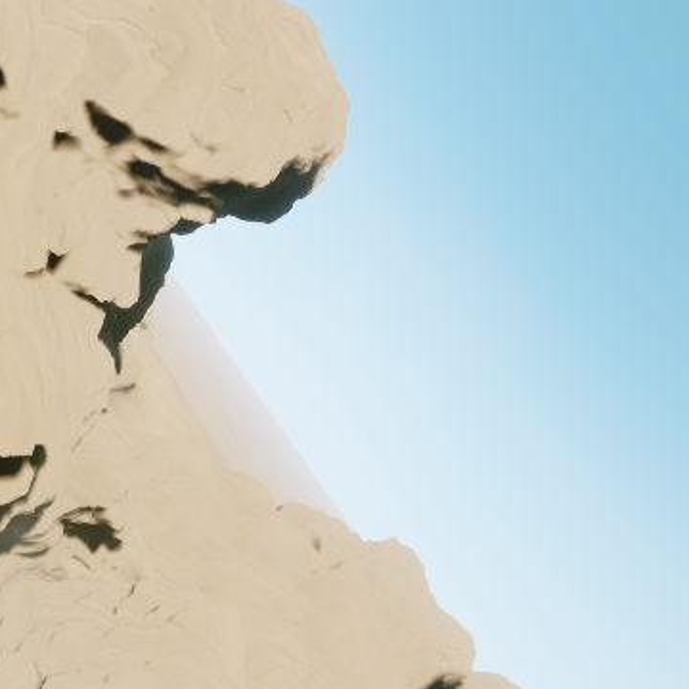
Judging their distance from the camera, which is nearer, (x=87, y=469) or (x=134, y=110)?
(x=134, y=110)

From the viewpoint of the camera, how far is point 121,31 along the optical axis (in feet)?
102

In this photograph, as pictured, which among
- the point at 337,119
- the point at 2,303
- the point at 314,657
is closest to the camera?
the point at 2,303

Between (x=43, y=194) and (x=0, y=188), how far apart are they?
6.80 ft

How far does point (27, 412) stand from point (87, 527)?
33.0 metres

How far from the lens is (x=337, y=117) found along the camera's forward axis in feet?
138

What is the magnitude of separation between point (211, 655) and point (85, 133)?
39295 mm

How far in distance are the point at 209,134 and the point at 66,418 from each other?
17594mm

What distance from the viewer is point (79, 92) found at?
30239mm

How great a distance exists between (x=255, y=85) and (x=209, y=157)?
529 cm

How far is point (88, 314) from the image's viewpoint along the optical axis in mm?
34270

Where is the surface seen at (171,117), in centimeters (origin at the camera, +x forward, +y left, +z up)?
(3289, 966, 1233)

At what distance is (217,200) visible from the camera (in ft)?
122

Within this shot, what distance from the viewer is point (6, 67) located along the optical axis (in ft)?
90.2

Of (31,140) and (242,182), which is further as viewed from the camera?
(242,182)

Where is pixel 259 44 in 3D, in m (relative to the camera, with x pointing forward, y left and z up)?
(36.86, 5.38, 17.81)

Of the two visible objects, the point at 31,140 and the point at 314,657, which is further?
the point at 314,657

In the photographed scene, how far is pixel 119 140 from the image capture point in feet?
108

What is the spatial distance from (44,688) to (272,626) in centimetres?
4097

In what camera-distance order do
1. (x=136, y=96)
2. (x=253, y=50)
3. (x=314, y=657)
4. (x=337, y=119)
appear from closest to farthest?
(x=136, y=96)
(x=253, y=50)
(x=337, y=119)
(x=314, y=657)

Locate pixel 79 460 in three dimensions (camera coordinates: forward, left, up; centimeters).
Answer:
(5248, 2428, -1052)

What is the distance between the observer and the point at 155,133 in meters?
32.6

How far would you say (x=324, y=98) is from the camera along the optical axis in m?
39.7
